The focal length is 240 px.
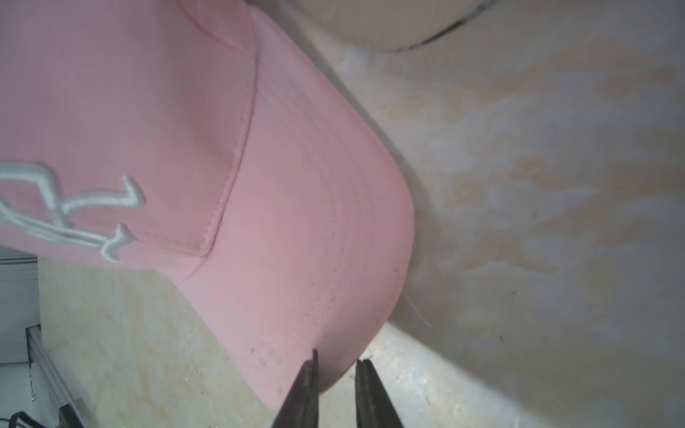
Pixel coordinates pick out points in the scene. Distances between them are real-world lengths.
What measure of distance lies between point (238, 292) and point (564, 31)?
6.53 inches

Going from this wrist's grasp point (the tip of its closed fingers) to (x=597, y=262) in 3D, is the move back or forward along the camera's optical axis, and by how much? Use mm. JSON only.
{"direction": "back", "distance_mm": 20}

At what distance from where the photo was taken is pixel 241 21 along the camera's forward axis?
107mm

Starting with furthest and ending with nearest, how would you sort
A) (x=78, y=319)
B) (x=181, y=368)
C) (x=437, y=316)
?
(x=78, y=319) > (x=181, y=368) > (x=437, y=316)

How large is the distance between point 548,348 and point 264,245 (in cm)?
11.8

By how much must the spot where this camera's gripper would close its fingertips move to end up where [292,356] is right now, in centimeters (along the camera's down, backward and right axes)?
(1.1, -2.8, -2.4)

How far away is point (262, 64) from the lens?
0.365 feet

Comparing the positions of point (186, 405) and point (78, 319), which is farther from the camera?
point (78, 319)

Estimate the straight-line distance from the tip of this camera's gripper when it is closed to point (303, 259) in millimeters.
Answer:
45

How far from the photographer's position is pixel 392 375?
0.111 metres

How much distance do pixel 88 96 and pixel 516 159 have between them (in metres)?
0.147

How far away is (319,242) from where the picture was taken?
0.113 meters

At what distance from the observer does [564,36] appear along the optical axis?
0.242ft

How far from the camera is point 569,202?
77 millimetres

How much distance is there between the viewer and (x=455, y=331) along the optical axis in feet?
0.316

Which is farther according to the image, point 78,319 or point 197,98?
point 78,319

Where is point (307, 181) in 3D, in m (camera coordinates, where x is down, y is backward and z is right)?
(-0.020, -0.111, -0.014)

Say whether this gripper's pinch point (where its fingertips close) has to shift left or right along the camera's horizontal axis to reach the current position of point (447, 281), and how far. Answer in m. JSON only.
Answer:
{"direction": "right", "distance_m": 0.044}

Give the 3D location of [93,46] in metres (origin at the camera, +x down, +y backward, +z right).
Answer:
(-0.055, -0.078, -0.079)

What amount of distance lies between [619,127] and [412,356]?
10.1 cm

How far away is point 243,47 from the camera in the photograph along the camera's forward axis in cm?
10.9

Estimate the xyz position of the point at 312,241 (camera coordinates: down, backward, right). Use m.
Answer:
(0.006, -0.113, -0.012)

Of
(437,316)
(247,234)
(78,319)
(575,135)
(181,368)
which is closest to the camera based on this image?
(575,135)

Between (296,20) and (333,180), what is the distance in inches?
2.75

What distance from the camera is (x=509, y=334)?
3.46 inches

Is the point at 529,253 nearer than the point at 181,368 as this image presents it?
Yes

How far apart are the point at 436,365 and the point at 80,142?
15.4 centimetres
